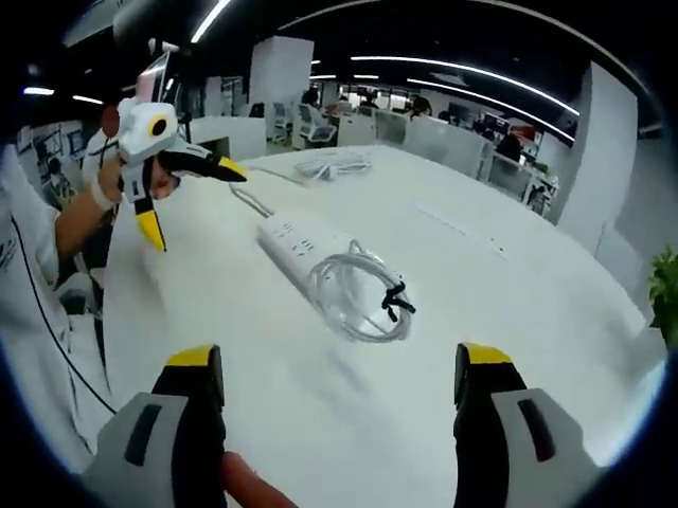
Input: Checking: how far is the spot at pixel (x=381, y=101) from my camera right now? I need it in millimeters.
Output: 4189 mm
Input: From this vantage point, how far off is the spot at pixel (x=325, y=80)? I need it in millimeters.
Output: 4259 mm
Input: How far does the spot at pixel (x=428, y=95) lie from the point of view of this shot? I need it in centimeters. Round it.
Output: 379 cm
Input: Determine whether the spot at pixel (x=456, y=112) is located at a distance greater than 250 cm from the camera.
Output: yes
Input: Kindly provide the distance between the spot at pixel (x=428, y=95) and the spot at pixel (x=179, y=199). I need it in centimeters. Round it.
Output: 535 cm
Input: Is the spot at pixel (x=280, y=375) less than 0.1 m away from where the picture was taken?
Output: no
